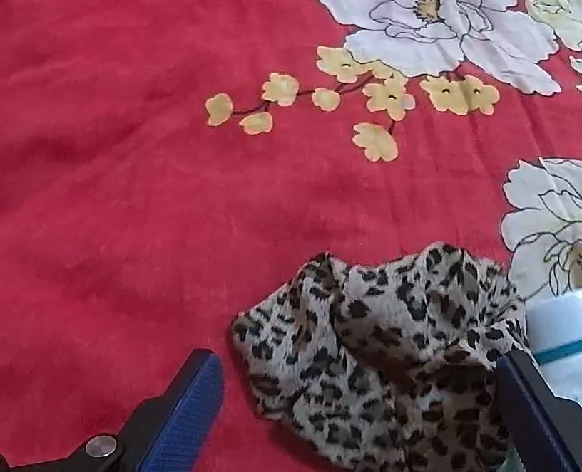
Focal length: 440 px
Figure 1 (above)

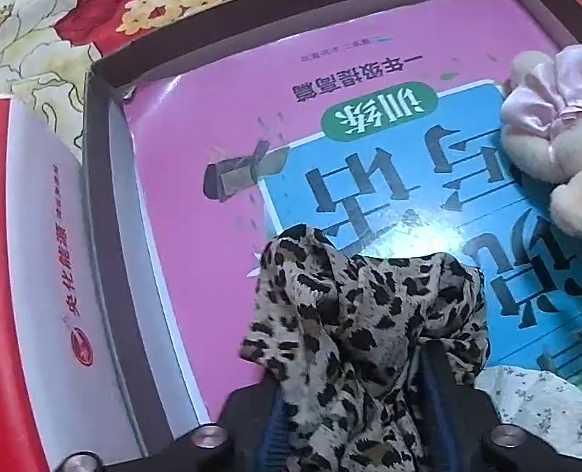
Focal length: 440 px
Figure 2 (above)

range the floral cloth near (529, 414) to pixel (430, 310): 1.5 inches
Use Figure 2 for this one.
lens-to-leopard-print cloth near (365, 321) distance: 4.2 inches
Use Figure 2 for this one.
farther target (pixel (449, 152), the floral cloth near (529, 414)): pixel (449, 152)
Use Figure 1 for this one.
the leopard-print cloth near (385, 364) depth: 5.1 inches
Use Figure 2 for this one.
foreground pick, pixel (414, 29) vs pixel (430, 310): pixel (430, 310)
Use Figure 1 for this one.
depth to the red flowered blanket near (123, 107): 8.0 inches
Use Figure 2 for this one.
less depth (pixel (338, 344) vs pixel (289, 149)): pixel (338, 344)
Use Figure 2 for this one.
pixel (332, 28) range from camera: 7.6 inches
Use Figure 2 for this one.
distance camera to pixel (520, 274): 5.6 inches
